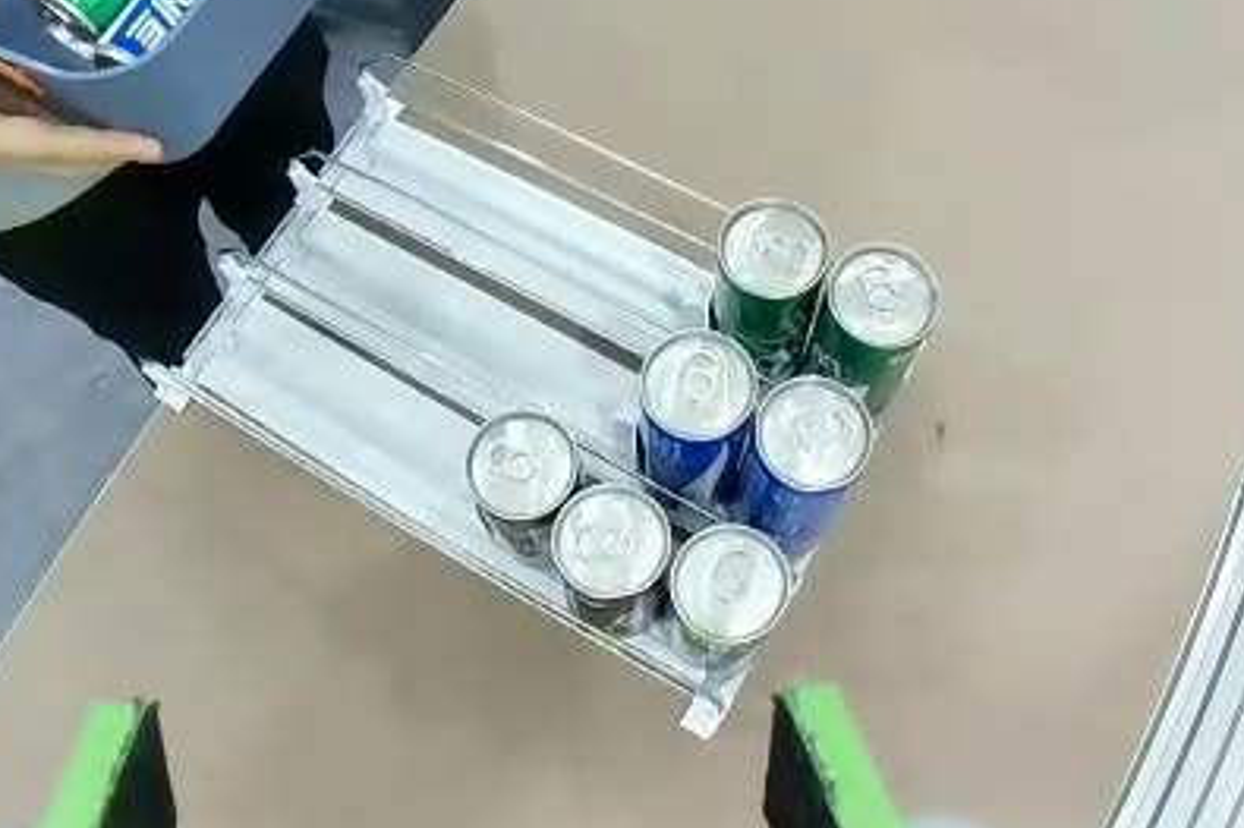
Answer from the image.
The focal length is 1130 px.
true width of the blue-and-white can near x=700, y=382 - 4.6 cm
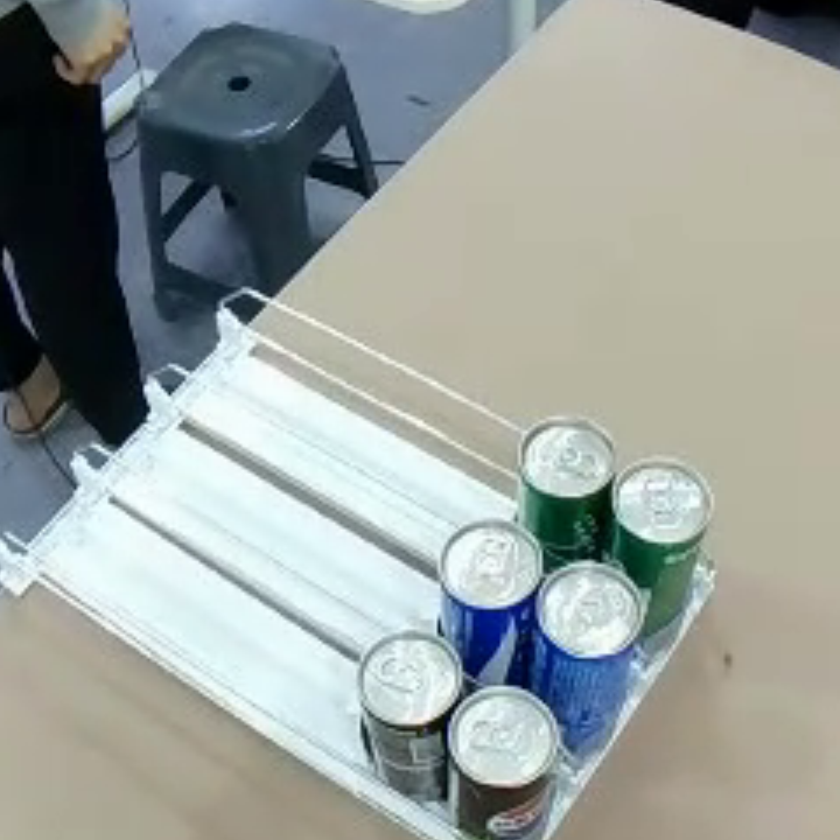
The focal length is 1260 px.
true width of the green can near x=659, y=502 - 4.7 cm
